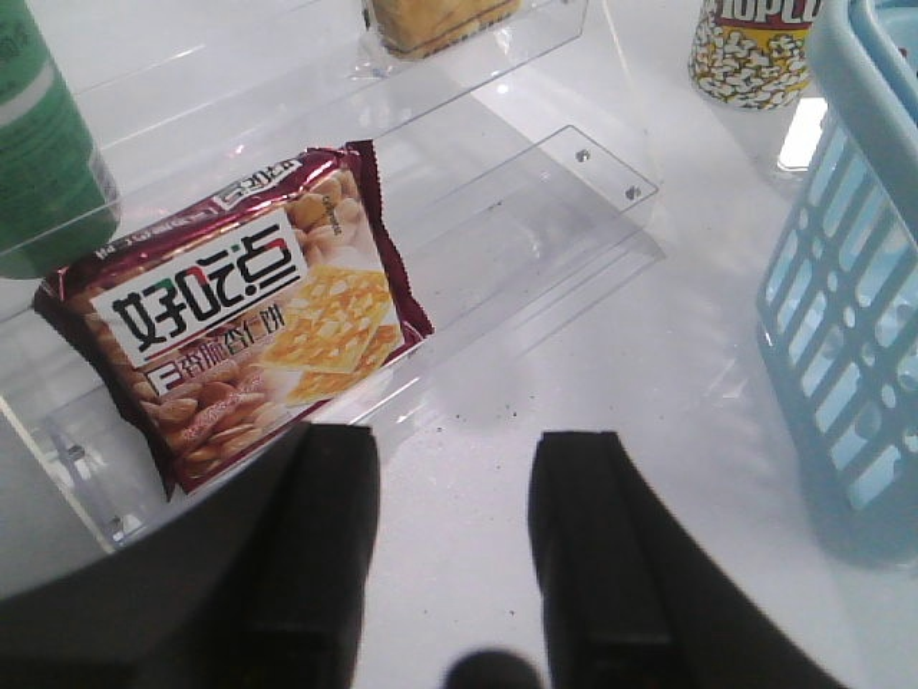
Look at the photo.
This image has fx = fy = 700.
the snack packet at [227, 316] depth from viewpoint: 29.0 centimeters
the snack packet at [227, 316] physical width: 13.3 centimeters
